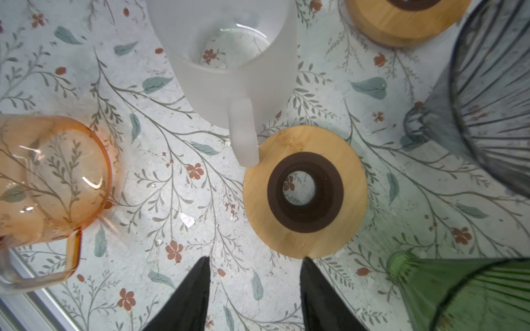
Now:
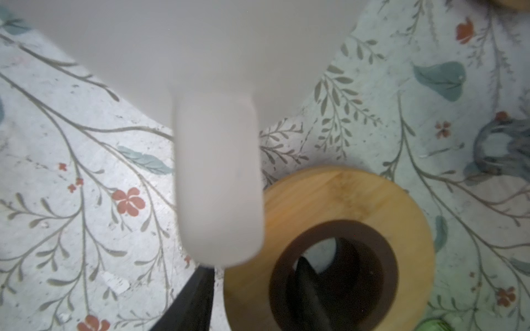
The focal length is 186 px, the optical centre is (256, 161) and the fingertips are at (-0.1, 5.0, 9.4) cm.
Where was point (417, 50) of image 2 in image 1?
[351, 74]
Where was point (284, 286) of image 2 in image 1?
[274, 193]
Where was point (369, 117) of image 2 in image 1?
[327, 114]
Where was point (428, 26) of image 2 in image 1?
[355, 60]
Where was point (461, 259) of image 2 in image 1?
[414, 205]
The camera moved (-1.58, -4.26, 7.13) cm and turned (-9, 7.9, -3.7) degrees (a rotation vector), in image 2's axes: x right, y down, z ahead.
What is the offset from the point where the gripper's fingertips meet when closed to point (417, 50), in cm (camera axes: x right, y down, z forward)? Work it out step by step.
Match in image 1: (351, 74)
Lens distortion: small
Without the rotation = (351, 74) rotated by (9, -7.9, 3.7) degrees = (333, 48)
Parallax in x = 333 - 417 = -84 px
Pixels from centre = 333 - 256 = 77 px
Depth = (focal length * move right - pixels from centre * move ahead) / parallax = (186 * (-1.58) - 77 * 7.13) / (-84) = (-293.88 - 549.01) / (-84) = -842.89 / (-84) = 10.0 cm
Right of the camera ~ 8.7 cm
Down from the camera ~ -5.6 cm
From the fingertips = (right, down, depth) - fingertips = (8.7, -5.6, 10.0) - (-0.1, 5.0, 9.4) = (8.8, -10.6, 0.6) cm
Is that point where the fingertips would close? no
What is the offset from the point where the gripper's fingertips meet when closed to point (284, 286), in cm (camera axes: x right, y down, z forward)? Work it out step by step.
Match in image 1: (274, 193)
Lens distortion: small
Without the rotation = (274, 193) rotated by (9, -7.9, 3.7) degrees = (247, 164)
Parallax in y = 164 - 286 = -122 px
Pixels from centre = 164 - 161 = 3 px
Depth = (focal length * move down - pixels from centre * move ahead) / parallax = (186 * (-4.26) - 3 * 7.13) / (-122) = (-792.36 - 21.39) / (-122) = -813.75 / (-122) = 6.7 cm
Right of the camera ~ 1.0 cm
Down from the camera ~ 4.2 cm
From the fingertips = (right, down, depth) - fingertips = (1.0, 4.2, 6.7) - (-0.1, 5.0, 9.4) = (1.1, -0.8, -2.7) cm
Is that point where the fingertips would close? no
